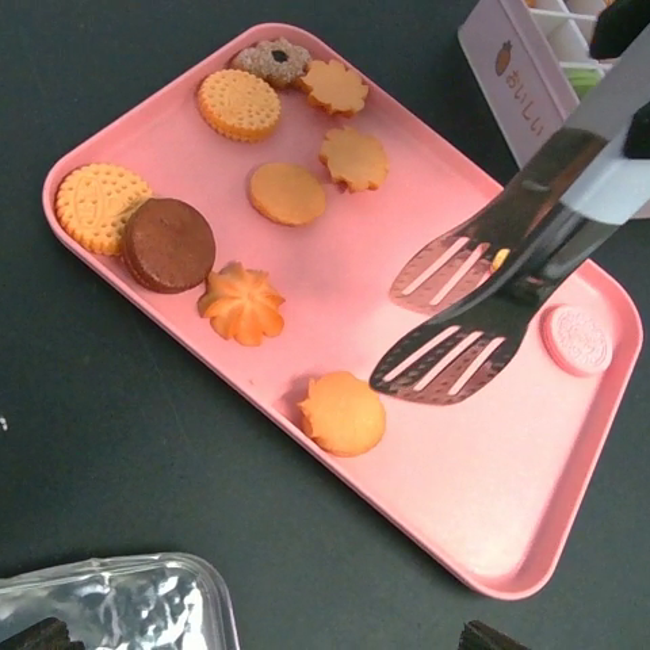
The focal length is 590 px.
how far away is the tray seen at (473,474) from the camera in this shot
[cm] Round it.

The depth is 29 cm.

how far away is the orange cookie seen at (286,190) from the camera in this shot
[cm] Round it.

The depth is 32 cm.

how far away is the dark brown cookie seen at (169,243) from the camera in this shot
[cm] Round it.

The depth is 27 cm.

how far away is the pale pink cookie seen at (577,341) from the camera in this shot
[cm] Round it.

The depth is 34 cm.

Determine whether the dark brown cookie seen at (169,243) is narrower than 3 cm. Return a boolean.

False

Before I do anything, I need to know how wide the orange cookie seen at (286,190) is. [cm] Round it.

Around 4 cm across.

